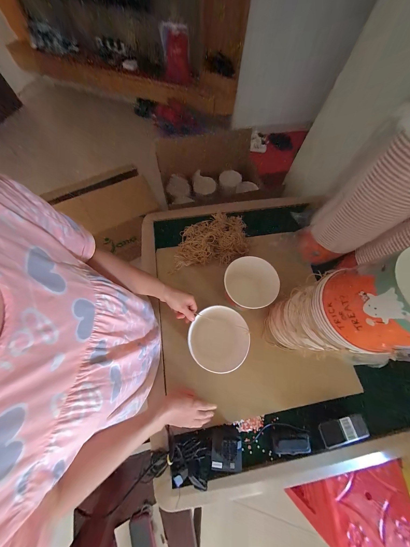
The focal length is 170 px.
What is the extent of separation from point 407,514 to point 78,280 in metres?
1.202

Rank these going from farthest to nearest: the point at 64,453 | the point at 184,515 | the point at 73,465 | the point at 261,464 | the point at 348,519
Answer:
the point at 184,515 → the point at 348,519 → the point at 261,464 → the point at 73,465 → the point at 64,453

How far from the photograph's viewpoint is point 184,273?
0.660 m

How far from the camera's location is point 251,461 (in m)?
0.474

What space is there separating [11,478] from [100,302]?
18.2cm

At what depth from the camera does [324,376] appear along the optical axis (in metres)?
0.512

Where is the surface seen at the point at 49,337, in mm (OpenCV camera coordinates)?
(-182, 74, 204)

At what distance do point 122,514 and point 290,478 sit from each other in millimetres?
668

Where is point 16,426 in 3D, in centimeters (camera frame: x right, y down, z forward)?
(-17.8, 14.4, 16.5)

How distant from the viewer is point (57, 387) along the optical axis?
20.3 cm

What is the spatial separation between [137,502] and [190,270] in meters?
0.895

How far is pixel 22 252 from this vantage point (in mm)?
202

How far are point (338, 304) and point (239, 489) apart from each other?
1.783 ft

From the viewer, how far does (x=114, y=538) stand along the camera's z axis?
2.084 ft

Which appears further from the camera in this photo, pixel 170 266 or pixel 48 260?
pixel 170 266

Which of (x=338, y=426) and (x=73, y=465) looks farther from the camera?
(x=338, y=426)

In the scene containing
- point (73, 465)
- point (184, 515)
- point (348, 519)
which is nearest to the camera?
point (73, 465)

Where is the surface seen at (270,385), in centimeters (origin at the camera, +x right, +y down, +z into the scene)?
(20.0, 33.9, 53.2)

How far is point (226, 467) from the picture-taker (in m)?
0.434

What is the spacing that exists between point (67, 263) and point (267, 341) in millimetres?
579

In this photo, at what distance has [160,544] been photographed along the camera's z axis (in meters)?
0.622

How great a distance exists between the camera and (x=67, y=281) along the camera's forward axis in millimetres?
240
